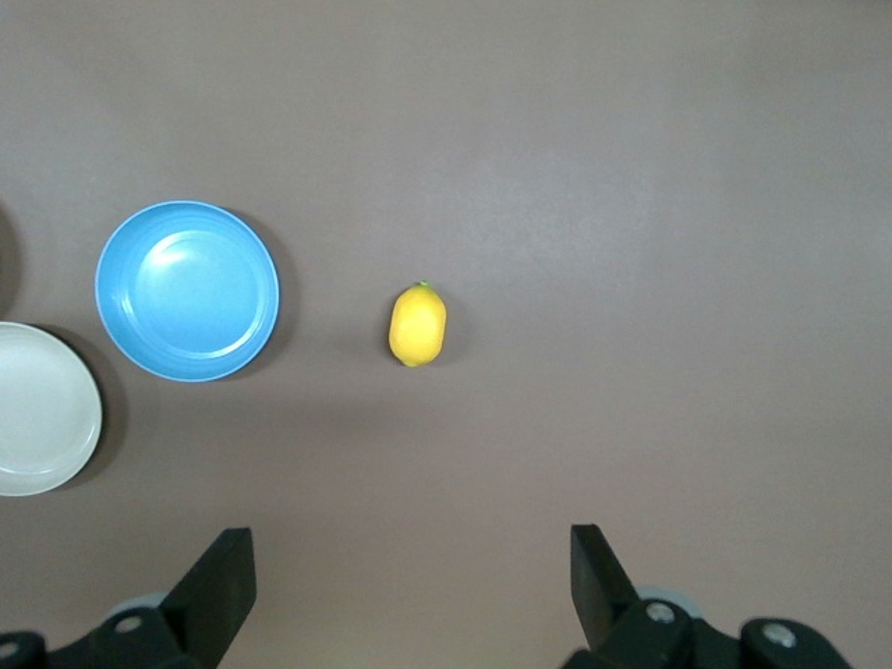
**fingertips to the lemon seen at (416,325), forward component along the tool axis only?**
About 40.3 centimeters

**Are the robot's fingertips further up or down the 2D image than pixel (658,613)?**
Up

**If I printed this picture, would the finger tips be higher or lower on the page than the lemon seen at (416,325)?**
Lower

